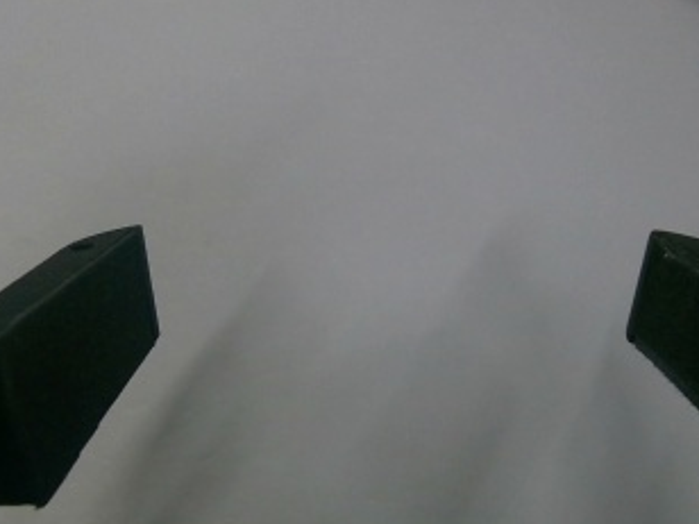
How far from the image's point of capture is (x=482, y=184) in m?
0.14

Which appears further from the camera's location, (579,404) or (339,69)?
(339,69)

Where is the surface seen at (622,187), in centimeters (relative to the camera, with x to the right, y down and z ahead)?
(7.8, -2.1, 13.8)

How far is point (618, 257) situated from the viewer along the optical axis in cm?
12.8

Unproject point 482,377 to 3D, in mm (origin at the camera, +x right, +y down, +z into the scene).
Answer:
(31, 27, 113)

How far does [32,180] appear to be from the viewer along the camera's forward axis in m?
0.13

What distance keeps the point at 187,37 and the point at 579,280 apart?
0.460 feet

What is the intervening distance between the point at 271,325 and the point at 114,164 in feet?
0.22

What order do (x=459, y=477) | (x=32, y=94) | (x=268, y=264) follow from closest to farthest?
(x=459, y=477), (x=268, y=264), (x=32, y=94)

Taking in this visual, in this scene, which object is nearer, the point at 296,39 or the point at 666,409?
the point at 666,409

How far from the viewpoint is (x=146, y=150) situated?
0.455ft

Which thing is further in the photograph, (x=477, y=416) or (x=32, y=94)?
(x=32, y=94)

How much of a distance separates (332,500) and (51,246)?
92mm

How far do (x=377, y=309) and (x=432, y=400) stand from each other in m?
0.03

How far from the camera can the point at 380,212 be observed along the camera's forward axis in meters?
0.13

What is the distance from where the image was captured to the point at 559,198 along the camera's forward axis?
13.5 cm

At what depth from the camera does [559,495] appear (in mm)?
102

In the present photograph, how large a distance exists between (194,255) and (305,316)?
0.108 ft

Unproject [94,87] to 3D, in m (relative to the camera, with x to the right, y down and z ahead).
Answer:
(-0.077, -0.053, 0.149)

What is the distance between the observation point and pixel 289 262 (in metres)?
0.12

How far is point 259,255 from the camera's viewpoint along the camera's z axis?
125 millimetres

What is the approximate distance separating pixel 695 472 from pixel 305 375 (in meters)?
0.09

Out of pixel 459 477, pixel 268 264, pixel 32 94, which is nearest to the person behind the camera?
pixel 459 477
